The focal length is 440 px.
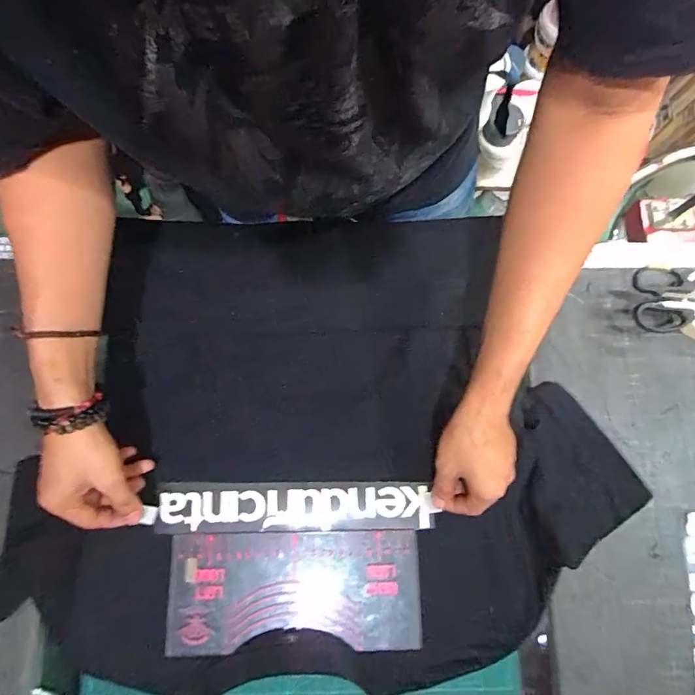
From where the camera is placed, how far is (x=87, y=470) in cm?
39.9

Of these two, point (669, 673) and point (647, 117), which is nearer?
point (647, 117)

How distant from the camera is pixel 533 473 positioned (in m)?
0.492

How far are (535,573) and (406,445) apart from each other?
18.9 centimetres

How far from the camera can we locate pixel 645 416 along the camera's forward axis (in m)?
0.519

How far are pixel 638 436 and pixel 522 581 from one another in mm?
216

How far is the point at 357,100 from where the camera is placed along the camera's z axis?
0.267 metres

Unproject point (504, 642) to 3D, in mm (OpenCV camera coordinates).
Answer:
(162, 304, 452)

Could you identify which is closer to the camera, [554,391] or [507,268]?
[507,268]

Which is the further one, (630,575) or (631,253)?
(631,253)

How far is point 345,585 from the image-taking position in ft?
1.510

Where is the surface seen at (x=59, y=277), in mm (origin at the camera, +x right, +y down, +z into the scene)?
(-249, -60, 380)

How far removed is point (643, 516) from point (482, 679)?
249mm

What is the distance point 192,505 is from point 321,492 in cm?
14.2

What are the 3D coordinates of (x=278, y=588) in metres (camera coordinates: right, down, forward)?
(-0.073, 0.255, 0.463)

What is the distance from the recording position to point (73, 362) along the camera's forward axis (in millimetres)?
387

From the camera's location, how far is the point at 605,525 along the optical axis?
490 mm

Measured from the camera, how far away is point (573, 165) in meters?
0.308

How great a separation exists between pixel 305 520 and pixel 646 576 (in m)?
0.381

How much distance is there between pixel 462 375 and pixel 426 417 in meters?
0.067

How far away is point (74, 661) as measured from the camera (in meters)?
0.462

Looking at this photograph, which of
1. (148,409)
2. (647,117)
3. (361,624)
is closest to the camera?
(647,117)

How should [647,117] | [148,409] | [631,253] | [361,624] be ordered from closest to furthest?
[647,117] → [361,624] → [148,409] → [631,253]
